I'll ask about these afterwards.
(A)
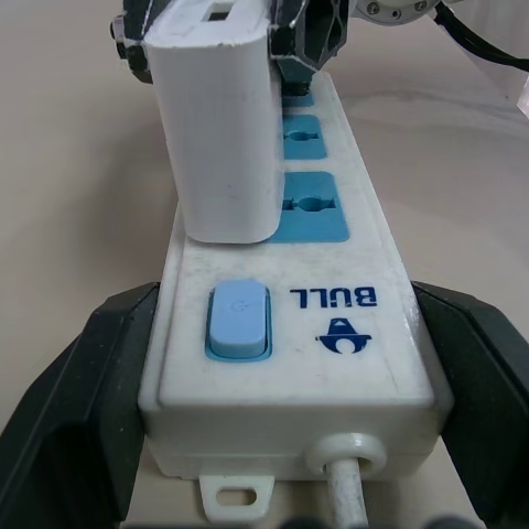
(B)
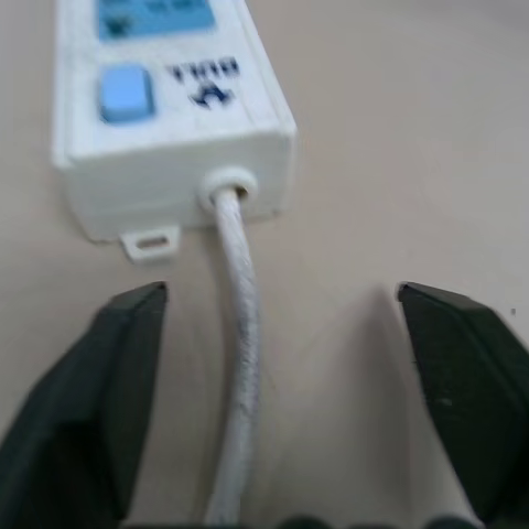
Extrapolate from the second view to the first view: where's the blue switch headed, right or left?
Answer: Right.
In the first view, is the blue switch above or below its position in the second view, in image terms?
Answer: Below.
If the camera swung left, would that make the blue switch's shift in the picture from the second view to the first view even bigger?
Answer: Yes.
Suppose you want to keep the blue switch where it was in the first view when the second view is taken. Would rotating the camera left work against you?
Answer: No.
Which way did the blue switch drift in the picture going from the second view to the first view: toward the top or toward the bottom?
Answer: Toward the bottom.
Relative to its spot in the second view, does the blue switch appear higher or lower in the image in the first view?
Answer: Lower.
